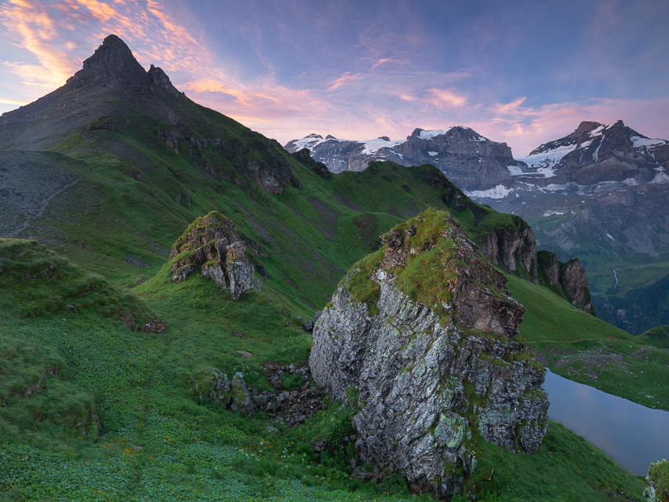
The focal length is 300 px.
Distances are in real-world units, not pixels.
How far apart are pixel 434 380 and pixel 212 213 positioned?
45.2m

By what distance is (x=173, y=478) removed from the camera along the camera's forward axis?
48.9 ft

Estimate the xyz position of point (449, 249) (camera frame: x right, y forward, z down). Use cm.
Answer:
(902, 2327, -11)

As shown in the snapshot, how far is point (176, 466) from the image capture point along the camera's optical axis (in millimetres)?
15741

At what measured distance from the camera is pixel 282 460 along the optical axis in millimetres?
19219

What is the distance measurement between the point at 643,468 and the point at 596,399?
21.0 meters

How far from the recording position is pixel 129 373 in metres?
23.1

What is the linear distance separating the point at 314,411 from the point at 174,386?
11144mm

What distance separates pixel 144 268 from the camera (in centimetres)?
6278

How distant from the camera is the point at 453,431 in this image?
57.4 feet

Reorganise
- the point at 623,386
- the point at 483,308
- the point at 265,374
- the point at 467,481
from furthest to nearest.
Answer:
the point at 623,386 > the point at 265,374 > the point at 483,308 > the point at 467,481

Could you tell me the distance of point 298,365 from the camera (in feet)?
107

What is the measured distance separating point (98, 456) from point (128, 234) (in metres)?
70.5

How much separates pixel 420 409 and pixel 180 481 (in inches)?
539

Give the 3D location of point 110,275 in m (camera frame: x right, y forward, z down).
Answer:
(-38.93, 54.11, 4.42)

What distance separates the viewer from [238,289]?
4366 cm

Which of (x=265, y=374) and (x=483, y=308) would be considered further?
(x=265, y=374)

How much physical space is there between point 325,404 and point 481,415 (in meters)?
12.8

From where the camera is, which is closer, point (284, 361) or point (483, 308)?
point (483, 308)

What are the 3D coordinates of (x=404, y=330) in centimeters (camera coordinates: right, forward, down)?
(543, 2298, 617)

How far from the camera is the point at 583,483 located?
19.8 m

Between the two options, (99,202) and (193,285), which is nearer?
(193,285)

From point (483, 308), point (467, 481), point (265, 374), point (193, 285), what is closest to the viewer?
point (467, 481)
